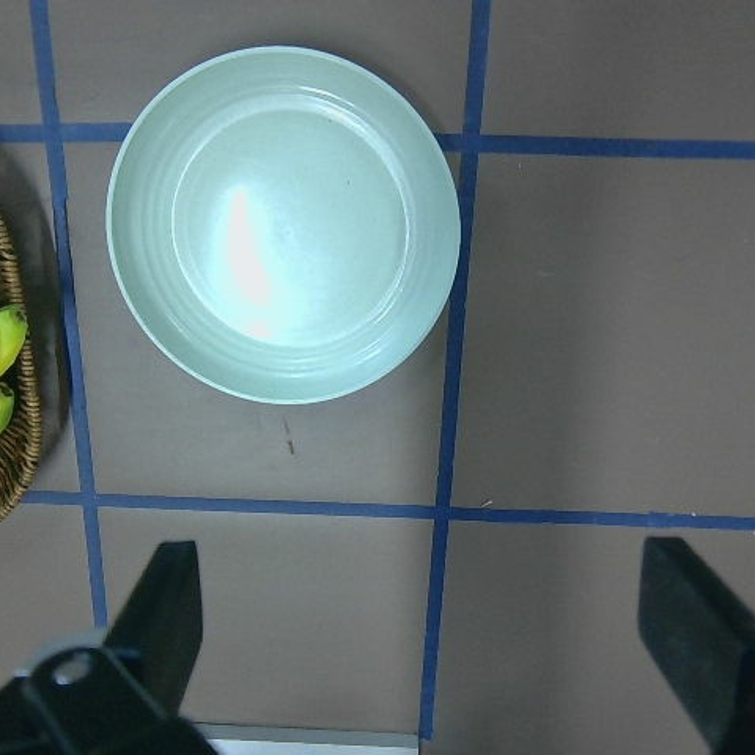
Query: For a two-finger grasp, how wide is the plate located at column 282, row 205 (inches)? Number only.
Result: 7.7
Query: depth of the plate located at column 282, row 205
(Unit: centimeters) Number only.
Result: 42.1
